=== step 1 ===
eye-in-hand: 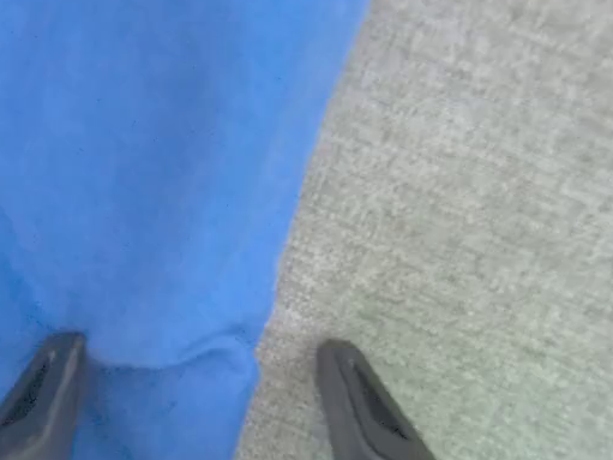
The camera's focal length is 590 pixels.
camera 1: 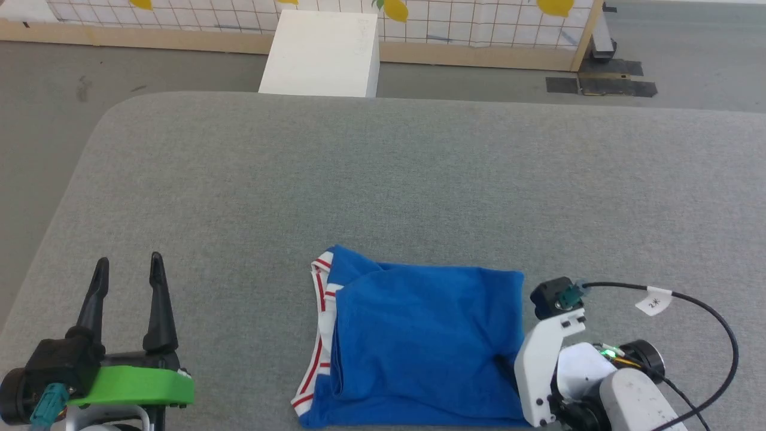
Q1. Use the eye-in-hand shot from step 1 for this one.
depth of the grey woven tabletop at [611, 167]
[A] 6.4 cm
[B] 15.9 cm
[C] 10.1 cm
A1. C

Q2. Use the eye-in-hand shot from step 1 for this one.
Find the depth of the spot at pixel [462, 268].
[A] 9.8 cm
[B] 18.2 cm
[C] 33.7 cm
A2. A

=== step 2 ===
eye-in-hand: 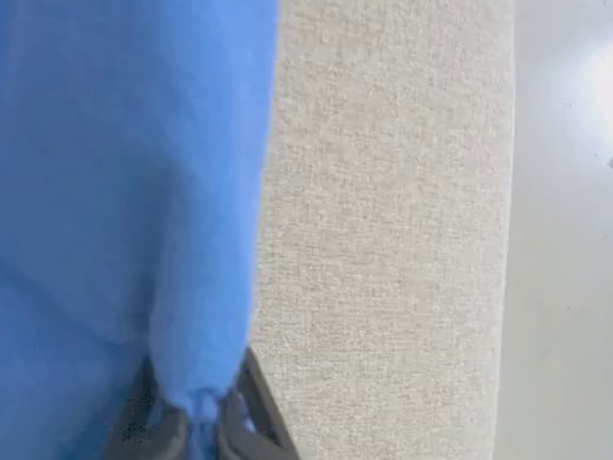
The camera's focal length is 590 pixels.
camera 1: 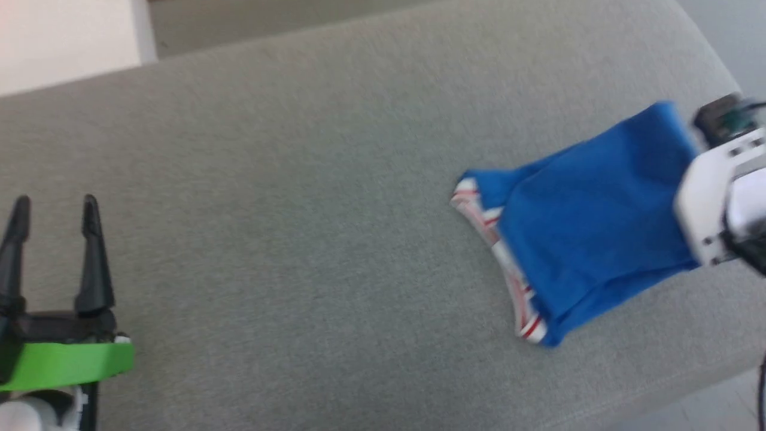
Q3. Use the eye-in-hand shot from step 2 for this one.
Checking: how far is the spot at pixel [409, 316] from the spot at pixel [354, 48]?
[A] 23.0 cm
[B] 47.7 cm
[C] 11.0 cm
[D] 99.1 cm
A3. C

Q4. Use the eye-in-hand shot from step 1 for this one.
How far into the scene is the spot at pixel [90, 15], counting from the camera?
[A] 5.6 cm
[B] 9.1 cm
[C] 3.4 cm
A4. B

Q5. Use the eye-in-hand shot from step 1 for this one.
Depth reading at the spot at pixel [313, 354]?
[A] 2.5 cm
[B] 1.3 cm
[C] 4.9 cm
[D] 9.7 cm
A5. D

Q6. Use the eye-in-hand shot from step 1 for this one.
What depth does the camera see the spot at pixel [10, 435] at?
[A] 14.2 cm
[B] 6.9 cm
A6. B

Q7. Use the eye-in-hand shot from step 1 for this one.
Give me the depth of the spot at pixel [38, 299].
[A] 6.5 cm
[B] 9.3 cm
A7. B

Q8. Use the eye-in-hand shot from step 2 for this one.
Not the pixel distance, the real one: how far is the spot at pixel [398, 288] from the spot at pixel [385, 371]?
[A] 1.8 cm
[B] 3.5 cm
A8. B

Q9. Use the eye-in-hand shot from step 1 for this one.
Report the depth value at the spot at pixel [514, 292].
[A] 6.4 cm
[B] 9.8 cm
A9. B

